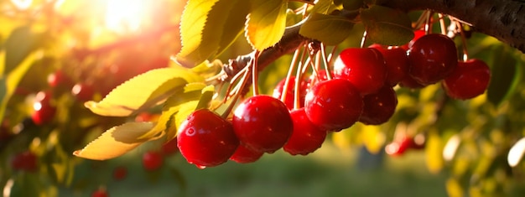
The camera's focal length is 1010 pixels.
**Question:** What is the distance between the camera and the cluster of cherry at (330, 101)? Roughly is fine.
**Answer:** 39 centimetres

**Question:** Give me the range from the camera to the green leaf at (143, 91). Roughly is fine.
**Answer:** 46 centimetres

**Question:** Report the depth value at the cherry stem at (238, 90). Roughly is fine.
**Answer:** 42 centimetres

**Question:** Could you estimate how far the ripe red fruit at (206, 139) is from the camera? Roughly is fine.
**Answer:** 39 centimetres

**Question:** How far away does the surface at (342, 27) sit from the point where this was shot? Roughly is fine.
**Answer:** 41 centimetres

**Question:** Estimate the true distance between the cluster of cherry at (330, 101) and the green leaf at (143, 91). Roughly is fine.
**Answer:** 10 centimetres

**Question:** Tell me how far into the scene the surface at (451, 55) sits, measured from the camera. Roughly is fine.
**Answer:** 43 centimetres

